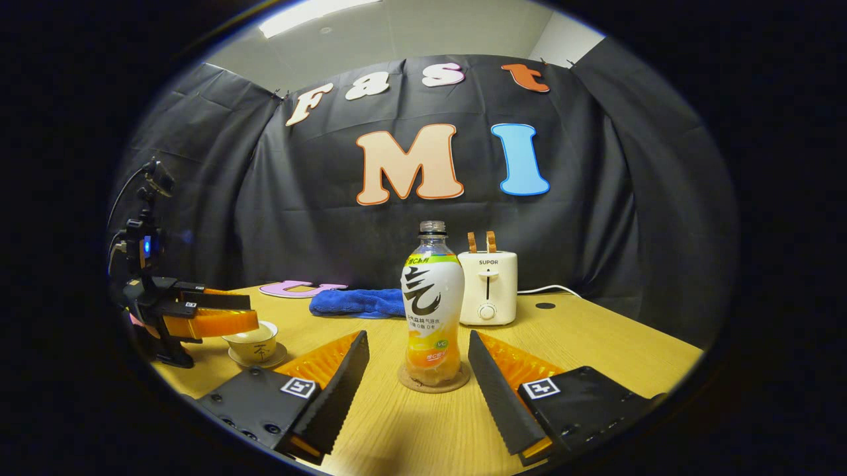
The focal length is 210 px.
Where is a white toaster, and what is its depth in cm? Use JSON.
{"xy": [490, 303], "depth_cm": 42.0}
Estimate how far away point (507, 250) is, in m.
0.670
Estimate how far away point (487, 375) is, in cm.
9.6
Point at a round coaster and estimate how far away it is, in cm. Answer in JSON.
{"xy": [448, 385], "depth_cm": 20.4}
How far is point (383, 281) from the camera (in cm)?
76.3
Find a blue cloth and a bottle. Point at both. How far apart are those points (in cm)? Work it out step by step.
Blue cloth: at (366, 303), depth ≈ 49.6 cm
Bottle: at (433, 276), depth ≈ 19.9 cm
Difference in the image plane ≈ 20.4 cm
Depth difference = 49.6 - 19.9 = 29.7 cm
Total distance = sqrt(difference in the image plane^2 + depth difference^2) = sqrt(20.4^2 + 29.7^2) = 36.0 cm
